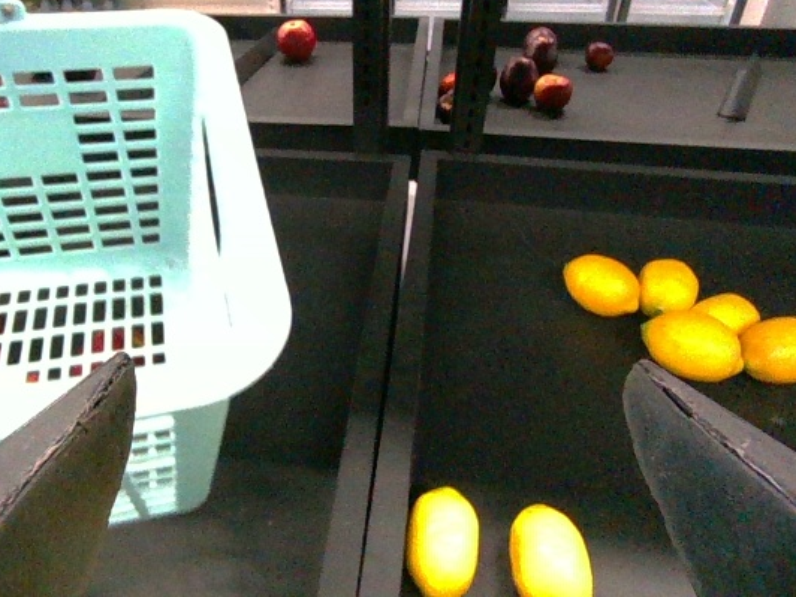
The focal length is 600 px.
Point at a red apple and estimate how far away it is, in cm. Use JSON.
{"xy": [297, 38], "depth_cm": 144.3}
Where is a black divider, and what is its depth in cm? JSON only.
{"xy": [383, 325], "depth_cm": 60.6}
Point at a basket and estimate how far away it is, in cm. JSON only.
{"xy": [30, 252], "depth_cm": 46.1}
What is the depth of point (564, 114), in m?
1.139
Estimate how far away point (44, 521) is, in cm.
7.3
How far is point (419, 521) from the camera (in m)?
0.452
